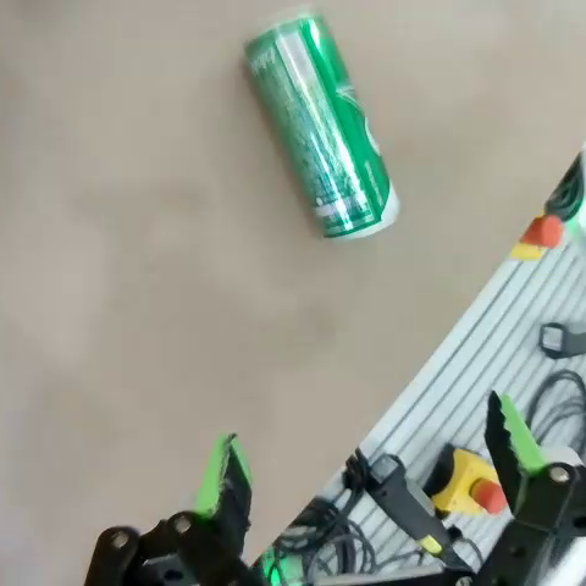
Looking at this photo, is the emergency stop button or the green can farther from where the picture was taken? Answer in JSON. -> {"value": "emergency stop button"}
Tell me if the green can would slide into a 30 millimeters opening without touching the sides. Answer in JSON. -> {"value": false}
